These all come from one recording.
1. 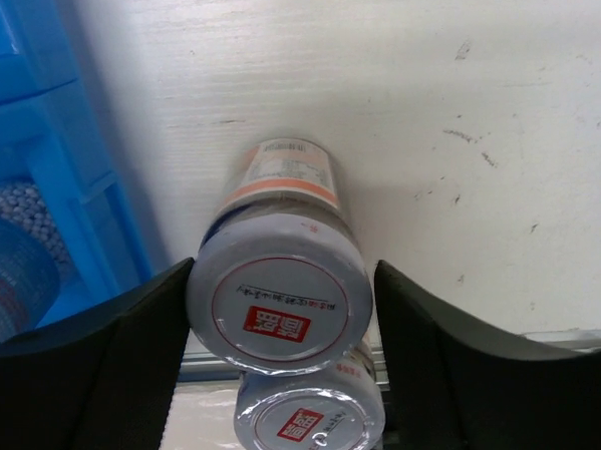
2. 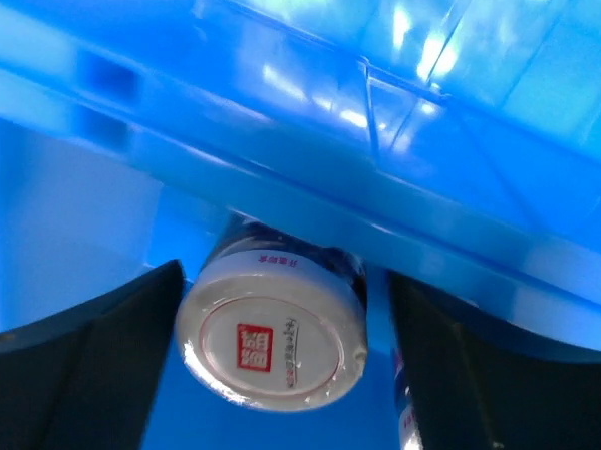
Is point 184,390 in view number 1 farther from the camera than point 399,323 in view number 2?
yes
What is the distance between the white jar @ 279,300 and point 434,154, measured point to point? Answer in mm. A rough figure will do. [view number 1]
roughly 124 millimeters
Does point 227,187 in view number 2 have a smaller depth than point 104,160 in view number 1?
yes
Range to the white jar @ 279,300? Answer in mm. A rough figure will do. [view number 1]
roughly 123 millimeters
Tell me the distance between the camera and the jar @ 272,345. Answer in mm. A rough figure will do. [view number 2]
roughly 123 millimeters
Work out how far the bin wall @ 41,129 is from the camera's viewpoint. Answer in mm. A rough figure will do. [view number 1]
roughly 131 millimeters
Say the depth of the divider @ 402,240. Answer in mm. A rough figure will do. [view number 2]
roughly 85 millimeters
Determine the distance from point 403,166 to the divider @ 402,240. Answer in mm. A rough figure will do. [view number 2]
roughly 16 millimeters
